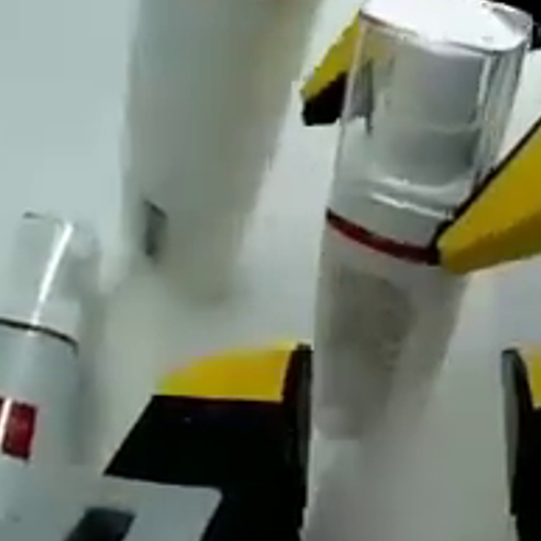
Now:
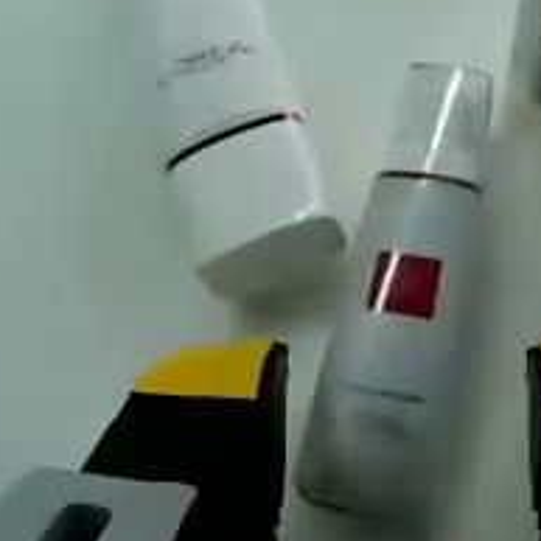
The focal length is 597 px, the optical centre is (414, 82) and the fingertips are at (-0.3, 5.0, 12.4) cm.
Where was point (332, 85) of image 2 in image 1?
out of view
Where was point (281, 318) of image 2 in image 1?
out of view
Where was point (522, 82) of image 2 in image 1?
[131, 238]
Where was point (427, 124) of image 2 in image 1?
[35, 276]
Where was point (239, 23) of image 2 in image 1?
out of view
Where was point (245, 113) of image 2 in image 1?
out of view
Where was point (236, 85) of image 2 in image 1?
out of view
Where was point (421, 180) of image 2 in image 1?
[27, 330]
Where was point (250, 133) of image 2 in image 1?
out of view
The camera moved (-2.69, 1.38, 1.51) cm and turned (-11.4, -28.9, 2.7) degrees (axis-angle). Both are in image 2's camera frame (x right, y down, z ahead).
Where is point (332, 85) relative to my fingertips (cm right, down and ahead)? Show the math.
Same point in image 1: out of view, so can't triangulate
Estimated depth ≈ 20.2 cm
Right of the camera = (x - centre x) × depth / focal length = (332 - 414) × 20.2 / 597 = -2.8 cm
Down from the camera = (y - centre y) × depth / focal length = (85 - 82) × 20.2 / 597 = 0.1 cm
From the fingertips = (right, down, depth) - fingertips = (-2.8, 0.1, 20.2) - (-0.3, 5.0, 12.4) = (-2.5, -4.9, 7.8) cm
If I closed now, would that point be between the fingertips? no
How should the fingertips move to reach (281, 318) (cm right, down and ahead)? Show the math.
Same point in image 1: out of view, so can't triangulate
Estimated depth ≈ 14.7 cm
Right of the camera ≈ -3.5 cm
Down from the camera ≈ 6.3 cm
From the fingertips = (right, down, depth) - fingertips = (-3.5, 6.3, 14.7) - (-0.3, 5.0, 12.4) = (-3.2, 1.3, 2.3) cm
If I closed now, would that point be between the fingertips? no
